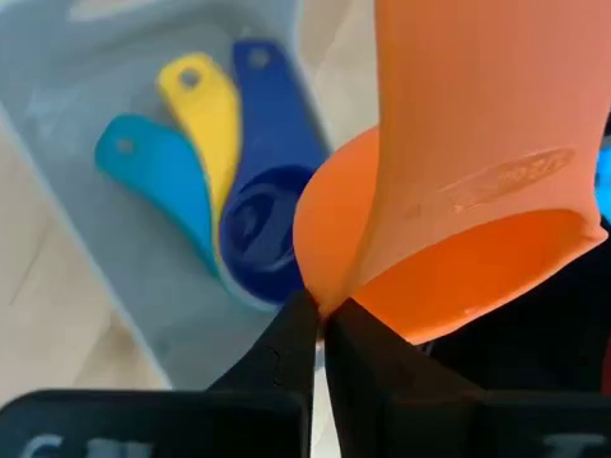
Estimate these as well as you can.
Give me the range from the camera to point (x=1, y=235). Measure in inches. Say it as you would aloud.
eight inches

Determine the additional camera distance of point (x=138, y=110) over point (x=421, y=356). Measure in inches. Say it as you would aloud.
six inches

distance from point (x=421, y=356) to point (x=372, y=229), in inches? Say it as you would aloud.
one inch

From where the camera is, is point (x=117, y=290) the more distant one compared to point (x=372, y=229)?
yep

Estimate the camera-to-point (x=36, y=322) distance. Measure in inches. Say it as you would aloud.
eight inches

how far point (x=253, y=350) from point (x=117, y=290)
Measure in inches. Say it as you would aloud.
seven inches

